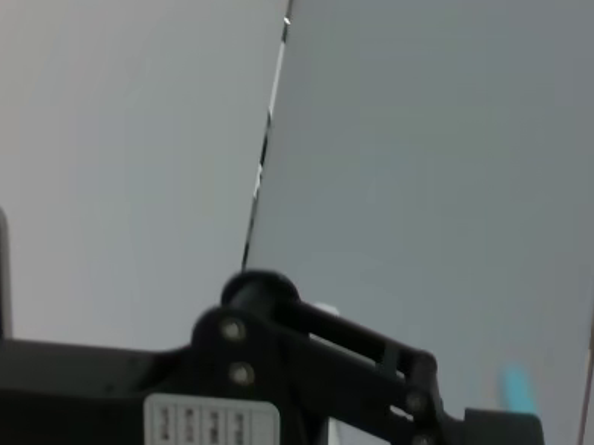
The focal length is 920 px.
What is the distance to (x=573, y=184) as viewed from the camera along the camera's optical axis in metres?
0.566

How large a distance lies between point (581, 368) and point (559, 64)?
195 millimetres

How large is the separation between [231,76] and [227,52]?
0.072ft

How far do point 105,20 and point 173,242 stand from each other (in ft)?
0.650

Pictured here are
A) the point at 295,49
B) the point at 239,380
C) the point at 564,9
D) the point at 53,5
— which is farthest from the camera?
the point at 295,49

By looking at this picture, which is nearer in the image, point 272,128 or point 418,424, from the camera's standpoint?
point 418,424

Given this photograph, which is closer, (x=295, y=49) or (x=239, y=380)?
(x=239, y=380)

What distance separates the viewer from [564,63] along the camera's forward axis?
1.917ft

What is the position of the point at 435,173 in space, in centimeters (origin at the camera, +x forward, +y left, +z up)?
(67.0, -10.2, 3.6)

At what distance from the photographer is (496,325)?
1.982ft

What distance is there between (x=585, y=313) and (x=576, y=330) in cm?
1.2

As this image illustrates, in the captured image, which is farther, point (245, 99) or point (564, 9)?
point (245, 99)

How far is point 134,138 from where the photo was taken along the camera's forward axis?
31.07 inches

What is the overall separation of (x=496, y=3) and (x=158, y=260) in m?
0.367

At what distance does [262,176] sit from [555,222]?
351mm

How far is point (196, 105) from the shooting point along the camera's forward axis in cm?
81.7

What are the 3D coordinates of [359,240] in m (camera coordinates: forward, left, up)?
(0.734, -0.050, -0.015)

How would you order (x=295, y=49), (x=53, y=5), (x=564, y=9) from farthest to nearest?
(x=295, y=49) → (x=53, y=5) → (x=564, y=9)

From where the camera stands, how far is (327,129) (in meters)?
0.789

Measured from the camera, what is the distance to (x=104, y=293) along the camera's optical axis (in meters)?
0.795

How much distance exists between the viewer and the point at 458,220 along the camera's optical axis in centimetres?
64.5

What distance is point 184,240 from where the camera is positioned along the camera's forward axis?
82.8 cm

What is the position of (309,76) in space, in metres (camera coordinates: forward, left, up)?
(0.822, -0.011, 0.131)
